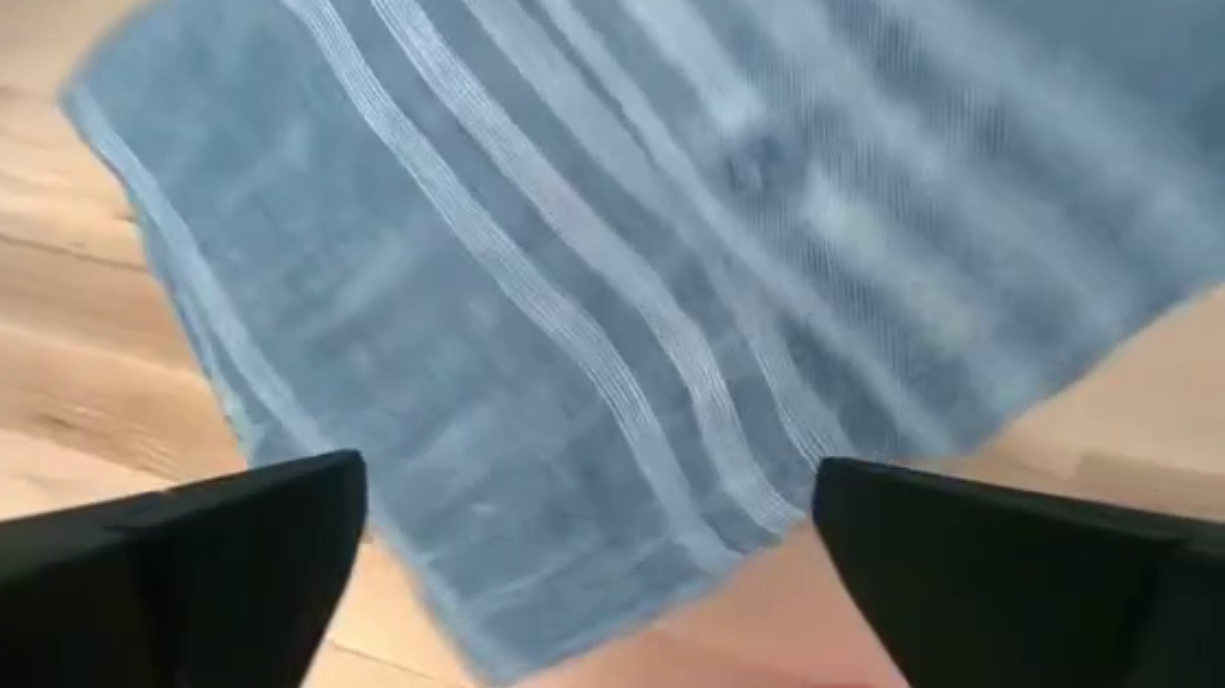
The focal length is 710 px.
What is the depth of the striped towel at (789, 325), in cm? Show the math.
Real span ≈ 28.0 cm
Endpoints: (186, 325), (1140, 325)
Span in pixels = 1140 − 186 = 954 px
Depth = focal length × real span ÷ span in pixels = 710 × 28.0 ÷ 954 = 20.8 cm
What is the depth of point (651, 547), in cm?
21.6
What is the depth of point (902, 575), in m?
0.086
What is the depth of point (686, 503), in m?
0.210
